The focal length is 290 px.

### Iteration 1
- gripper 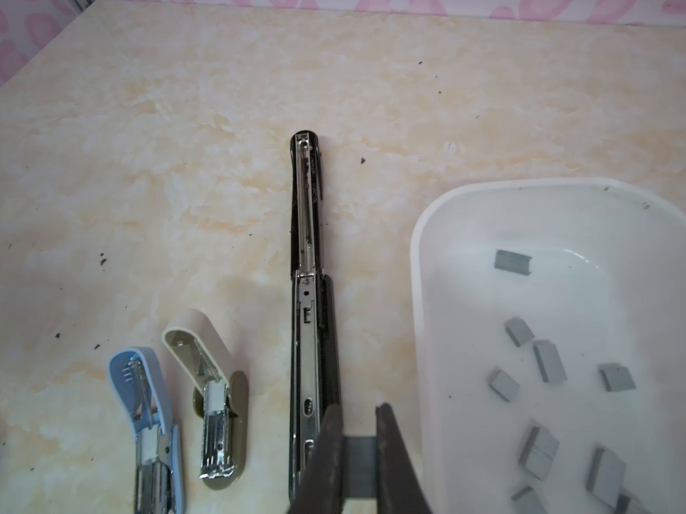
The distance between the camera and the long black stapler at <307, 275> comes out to 8.6 in.
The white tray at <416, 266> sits 6.6 in from the camera.
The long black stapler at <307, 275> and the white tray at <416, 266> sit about 3.4 in from each other.
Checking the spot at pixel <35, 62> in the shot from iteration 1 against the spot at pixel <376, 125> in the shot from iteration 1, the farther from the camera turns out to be the spot at pixel <35, 62> in the shot from iteration 1.

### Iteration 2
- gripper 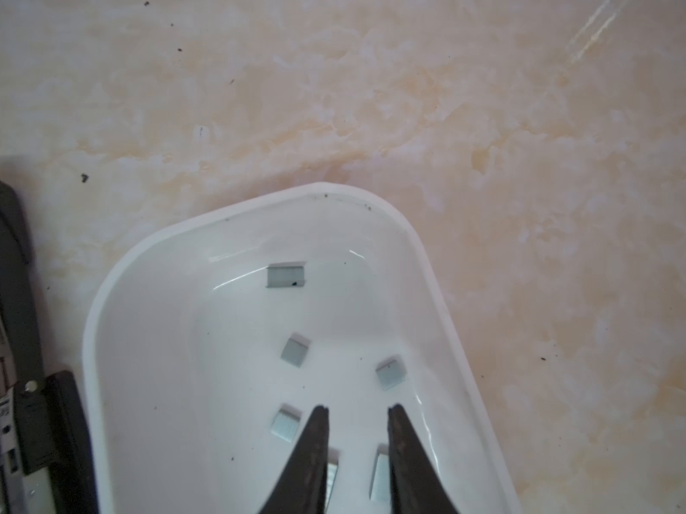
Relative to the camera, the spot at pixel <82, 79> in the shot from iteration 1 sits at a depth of 16.8 in.

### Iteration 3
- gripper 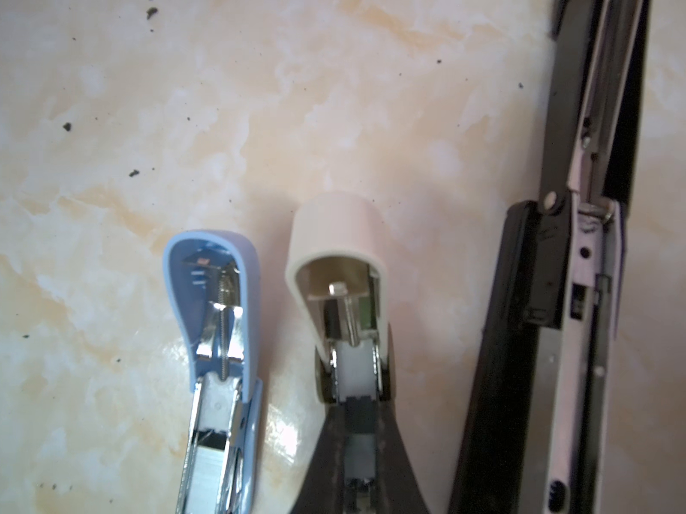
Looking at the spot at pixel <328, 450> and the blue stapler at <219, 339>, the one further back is the blue stapler at <219, 339>.
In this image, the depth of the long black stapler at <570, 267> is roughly 3.5 in.
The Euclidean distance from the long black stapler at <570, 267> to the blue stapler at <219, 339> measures 4.7 in.
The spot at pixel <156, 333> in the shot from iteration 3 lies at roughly 5.1 in from the camera.
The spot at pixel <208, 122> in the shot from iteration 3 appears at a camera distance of 5.5 in.
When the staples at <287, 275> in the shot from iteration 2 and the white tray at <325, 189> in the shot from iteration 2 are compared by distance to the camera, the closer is the white tray.
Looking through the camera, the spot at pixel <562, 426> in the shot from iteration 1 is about 6.9 in away.
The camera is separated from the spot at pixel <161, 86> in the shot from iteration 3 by 5.7 in.
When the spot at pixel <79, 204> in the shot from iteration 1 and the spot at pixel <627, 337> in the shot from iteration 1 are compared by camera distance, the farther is the spot at pixel <79, 204> in the shot from iteration 1.
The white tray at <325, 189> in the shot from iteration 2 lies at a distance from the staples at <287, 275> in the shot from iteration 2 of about 2.9 in.
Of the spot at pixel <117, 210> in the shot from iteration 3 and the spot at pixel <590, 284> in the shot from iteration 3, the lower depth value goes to the spot at pixel <590, 284> in the shot from iteration 3.
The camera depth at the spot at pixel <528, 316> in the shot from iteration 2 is 7.9 in.
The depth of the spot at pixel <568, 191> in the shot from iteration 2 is 8.8 in.
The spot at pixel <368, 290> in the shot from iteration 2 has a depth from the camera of 7.8 in.
